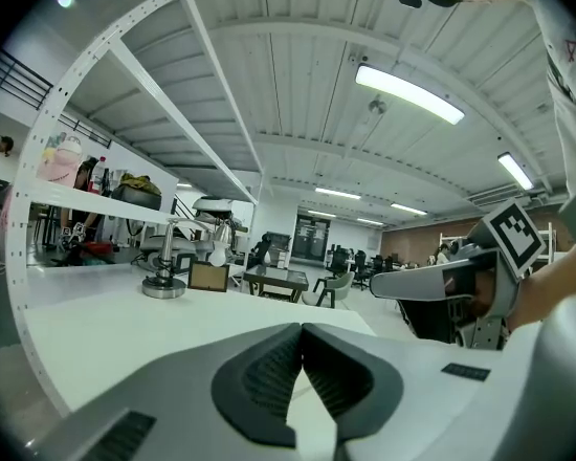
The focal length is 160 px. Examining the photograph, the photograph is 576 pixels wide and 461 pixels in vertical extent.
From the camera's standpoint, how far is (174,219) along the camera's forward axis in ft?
1.507

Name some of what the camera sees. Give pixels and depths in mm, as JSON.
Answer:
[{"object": "metal stand", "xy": [162, 282], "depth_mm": 428}]

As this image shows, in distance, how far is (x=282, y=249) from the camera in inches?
176.93

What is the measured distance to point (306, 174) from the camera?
399.6 centimetres

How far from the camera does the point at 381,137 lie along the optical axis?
6.927 ft

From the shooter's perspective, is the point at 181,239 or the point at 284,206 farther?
the point at 284,206

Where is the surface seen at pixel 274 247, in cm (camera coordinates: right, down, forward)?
(-37.9, 49.5, 450.3)

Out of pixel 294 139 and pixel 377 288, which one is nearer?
pixel 377 288

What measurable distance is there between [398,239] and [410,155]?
337.4cm

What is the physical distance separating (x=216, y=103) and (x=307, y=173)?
3.243 meters

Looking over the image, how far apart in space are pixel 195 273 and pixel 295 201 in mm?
4218

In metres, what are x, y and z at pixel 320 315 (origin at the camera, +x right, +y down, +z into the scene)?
(0.113, 0.298, 0.496)

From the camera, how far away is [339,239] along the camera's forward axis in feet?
15.403

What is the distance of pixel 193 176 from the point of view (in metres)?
1.238

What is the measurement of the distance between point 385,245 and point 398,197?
68.77 inches

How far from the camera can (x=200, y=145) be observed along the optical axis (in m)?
0.714

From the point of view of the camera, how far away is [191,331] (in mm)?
284

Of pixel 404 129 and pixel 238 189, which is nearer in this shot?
pixel 238 189
